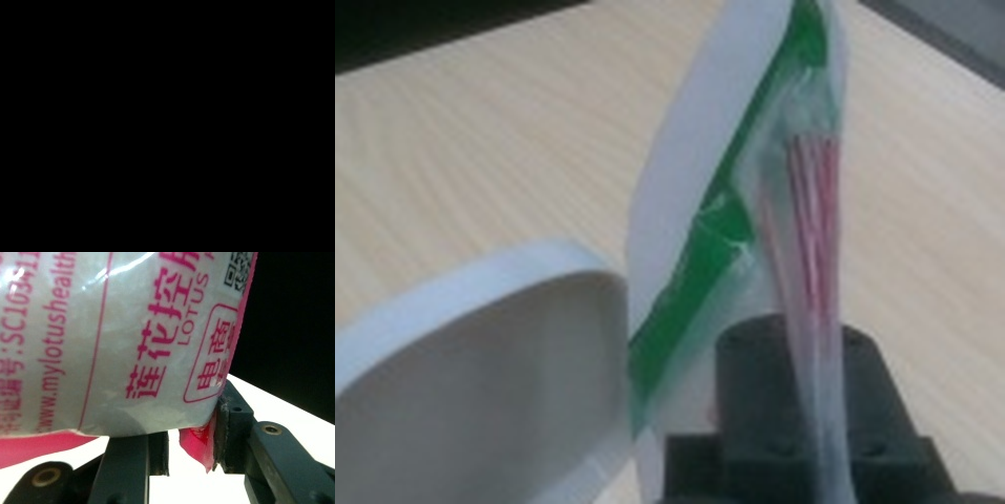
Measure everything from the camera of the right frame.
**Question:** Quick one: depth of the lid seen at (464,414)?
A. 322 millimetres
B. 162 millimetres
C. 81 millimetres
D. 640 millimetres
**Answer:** B

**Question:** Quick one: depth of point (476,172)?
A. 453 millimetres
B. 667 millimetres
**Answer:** A

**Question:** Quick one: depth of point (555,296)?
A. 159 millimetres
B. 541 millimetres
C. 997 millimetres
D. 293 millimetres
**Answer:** A

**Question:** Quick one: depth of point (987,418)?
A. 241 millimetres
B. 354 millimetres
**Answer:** B

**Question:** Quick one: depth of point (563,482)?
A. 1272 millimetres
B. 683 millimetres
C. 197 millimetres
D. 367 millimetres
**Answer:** C

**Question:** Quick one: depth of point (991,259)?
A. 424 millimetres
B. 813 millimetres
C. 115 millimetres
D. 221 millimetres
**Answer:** A

